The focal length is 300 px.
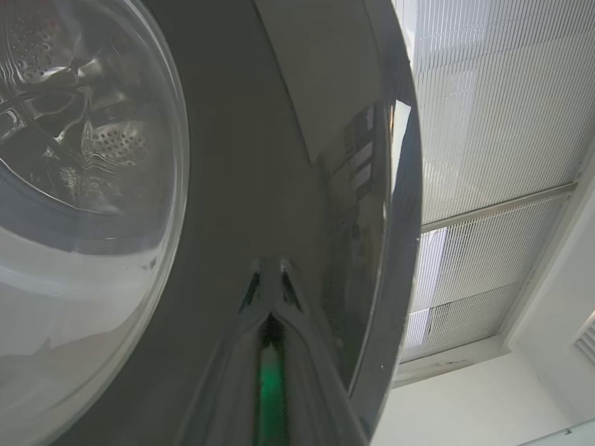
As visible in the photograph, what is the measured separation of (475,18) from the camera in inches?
55.98

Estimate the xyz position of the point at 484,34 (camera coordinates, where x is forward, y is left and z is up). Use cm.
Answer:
(147.7, -86.6, 87.1)

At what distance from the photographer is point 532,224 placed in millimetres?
2334

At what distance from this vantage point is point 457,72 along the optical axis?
61.39 inches

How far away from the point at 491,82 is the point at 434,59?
0.38 m

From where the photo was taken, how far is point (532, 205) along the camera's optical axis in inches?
87.58

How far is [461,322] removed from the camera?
3.00 meters

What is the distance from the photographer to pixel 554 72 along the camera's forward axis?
5.434 feet

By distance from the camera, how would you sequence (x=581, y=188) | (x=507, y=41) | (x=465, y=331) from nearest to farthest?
(x=507, y=41) → (x=581, y=188) → (x=465, y=331)

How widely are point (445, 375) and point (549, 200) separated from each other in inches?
75.02

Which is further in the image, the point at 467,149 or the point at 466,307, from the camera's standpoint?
the point at 466,307

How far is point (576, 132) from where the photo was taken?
191.2 centimetres

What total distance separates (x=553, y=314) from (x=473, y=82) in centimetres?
216.6

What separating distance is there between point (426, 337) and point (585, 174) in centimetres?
184.4

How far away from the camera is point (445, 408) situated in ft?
9.17

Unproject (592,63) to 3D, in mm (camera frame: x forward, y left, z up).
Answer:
(1662, -1542, 839)

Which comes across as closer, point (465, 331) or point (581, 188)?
point (581, 188)

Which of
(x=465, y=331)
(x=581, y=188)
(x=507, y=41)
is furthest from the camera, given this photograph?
(x=465, y=331)

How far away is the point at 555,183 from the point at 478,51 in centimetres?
120.1

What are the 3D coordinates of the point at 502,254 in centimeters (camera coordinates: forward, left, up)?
(249.5, -162.4, -25.7)

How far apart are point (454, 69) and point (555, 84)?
62.7 cm

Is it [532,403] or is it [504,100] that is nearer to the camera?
[504,100]

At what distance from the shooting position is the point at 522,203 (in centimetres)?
218.1
